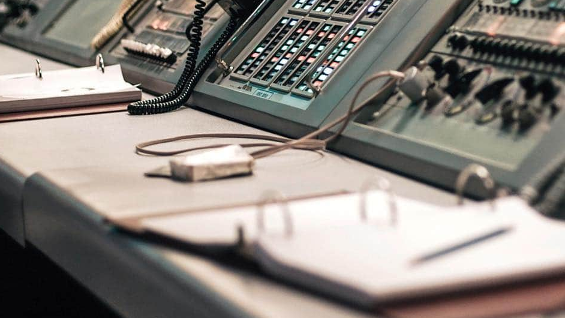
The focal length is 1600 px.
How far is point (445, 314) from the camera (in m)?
1.33
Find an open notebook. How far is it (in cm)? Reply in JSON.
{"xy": [44, 90], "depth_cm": 214.0}
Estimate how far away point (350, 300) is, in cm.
135.7
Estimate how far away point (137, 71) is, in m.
2.34
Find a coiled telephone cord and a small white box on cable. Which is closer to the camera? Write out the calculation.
Coiled telephone cord: at (190, 59), depth ≈ 217.5 cm
Small white box on cable: at (212, 164), depth ≈ 169.9 cm
Comparison: 169.9 < 217.5
Closer: small white box on cable
